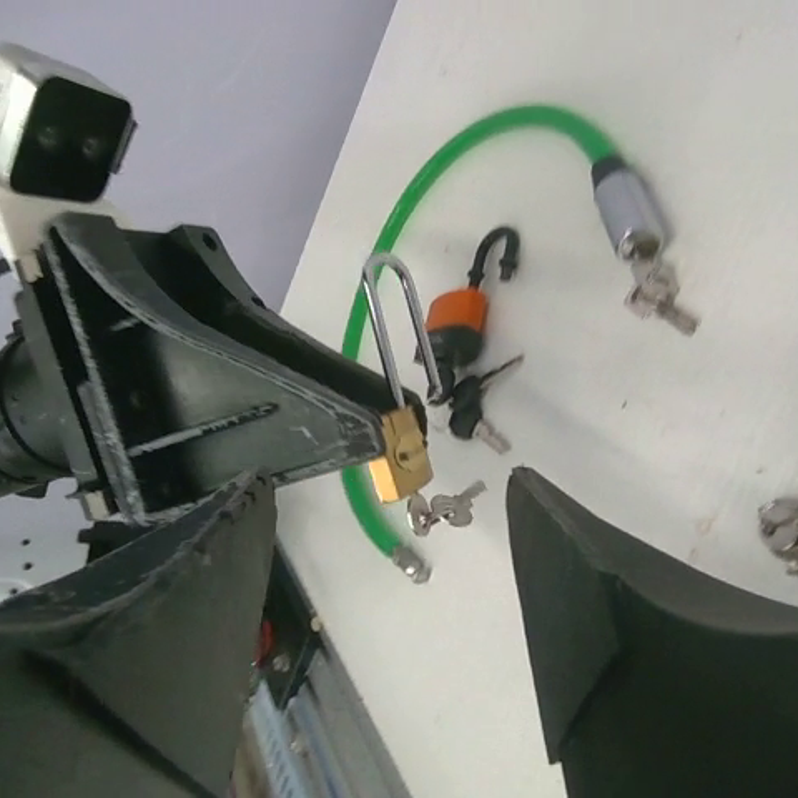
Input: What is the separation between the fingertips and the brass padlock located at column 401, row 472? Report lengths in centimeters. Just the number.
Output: 4.9
